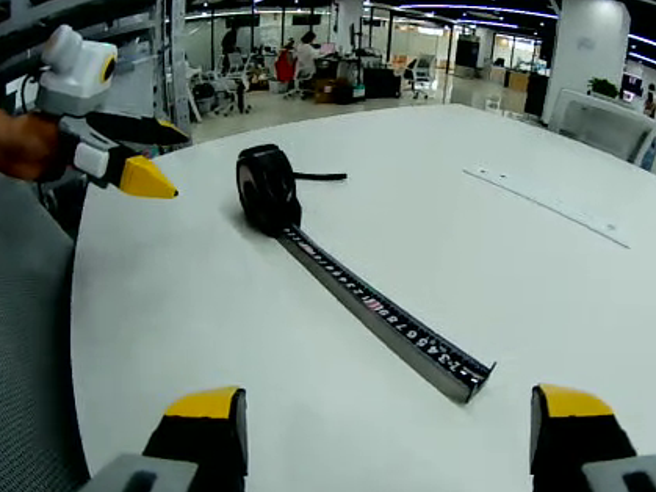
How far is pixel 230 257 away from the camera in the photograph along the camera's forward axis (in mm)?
323

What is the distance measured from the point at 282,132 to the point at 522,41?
19.833ft

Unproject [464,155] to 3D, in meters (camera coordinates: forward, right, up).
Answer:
(0.566, 0.250, 0.170)

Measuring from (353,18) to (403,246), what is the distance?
6631mm

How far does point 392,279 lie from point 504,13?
6.67m

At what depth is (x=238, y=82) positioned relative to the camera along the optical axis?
4.33 meters

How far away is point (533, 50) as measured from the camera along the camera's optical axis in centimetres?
425.8

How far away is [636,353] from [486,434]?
0.548 ft

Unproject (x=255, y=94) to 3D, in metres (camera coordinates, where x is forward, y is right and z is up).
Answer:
(5.422, -1.383, 2.649)

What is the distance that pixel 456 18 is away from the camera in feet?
15.96

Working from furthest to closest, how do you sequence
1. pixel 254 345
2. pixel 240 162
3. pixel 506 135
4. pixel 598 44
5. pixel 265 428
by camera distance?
pixel 598 44, pixel 506 135, pixel 240 162, pixel 254 345, pixel 265 428

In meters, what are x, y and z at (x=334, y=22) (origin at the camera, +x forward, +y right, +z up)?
(5.342, -0.079, 4.248)

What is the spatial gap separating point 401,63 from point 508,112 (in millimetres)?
2079

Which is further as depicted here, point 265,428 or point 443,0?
point 443,0

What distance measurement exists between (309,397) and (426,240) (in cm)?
20.9

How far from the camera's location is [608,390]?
6.36 inches

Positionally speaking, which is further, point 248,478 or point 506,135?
point 506,135

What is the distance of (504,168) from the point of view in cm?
52.0

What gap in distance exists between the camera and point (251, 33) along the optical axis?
5.21 m

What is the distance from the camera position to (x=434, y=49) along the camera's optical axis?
4.97 meters

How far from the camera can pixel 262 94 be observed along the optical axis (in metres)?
5.47

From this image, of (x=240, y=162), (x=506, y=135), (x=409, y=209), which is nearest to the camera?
(x=240, y=162)

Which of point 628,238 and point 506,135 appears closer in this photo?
point 628,238
